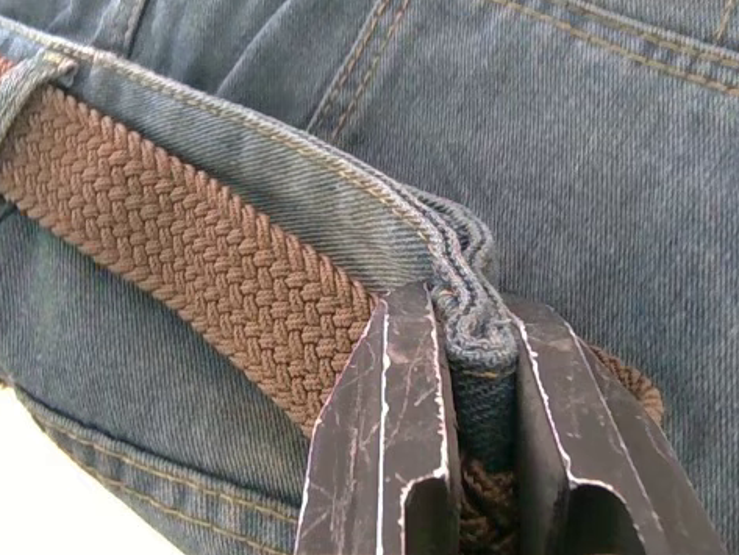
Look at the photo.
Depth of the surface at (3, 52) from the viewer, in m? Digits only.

0.169

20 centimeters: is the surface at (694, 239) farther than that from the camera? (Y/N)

N

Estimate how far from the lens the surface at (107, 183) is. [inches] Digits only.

5.3

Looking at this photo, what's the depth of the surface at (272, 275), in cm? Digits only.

11.5

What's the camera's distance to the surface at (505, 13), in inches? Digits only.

5.3

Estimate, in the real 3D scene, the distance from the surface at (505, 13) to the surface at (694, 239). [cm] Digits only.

6.6

